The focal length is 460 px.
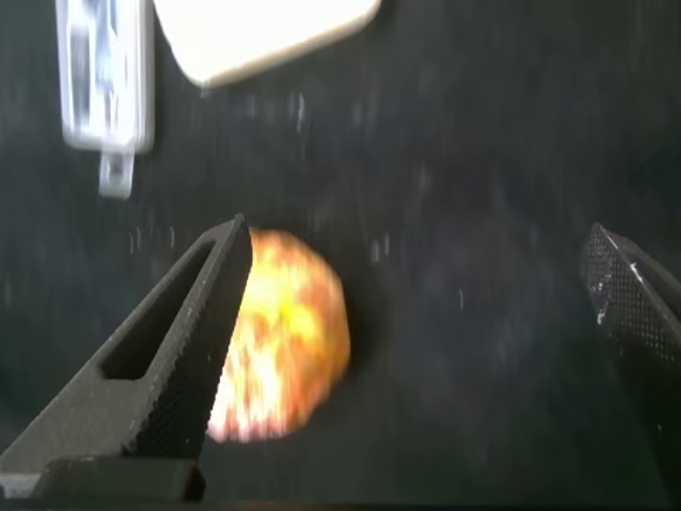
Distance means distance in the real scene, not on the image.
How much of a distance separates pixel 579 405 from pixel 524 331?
40 millimetres

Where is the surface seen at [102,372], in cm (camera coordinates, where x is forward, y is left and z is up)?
(8.2, 4.0, -2.0)

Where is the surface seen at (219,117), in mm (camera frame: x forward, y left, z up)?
(201, 51, 59)

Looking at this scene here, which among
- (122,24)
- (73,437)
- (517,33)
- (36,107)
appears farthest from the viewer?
(36,107)

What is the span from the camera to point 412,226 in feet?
0.62

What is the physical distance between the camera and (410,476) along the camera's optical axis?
0.21 m

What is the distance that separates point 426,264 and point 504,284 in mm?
33

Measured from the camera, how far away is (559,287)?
0.18 m

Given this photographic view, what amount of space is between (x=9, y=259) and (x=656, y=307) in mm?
276

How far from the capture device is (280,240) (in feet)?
0.61

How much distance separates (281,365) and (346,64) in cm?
11.8

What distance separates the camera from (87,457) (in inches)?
2.57

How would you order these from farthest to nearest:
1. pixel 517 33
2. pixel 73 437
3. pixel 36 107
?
1. pixel 36 107
2. pixel 517 33
3. pixel 73 437

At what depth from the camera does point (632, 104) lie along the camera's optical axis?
0.16 metres

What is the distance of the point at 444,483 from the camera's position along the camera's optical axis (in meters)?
0.21

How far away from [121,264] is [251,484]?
12.6 cm

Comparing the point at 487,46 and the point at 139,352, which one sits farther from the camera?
the point at 487,46

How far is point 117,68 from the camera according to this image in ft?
0.65

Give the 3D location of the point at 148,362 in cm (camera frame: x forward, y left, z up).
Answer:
(8.8, 3.5, -2.0)

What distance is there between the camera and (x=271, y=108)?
0.19 meters

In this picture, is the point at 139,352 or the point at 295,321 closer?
the point at 139,352

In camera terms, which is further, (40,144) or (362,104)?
(40,144)

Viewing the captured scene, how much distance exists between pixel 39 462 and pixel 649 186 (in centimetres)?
19.1
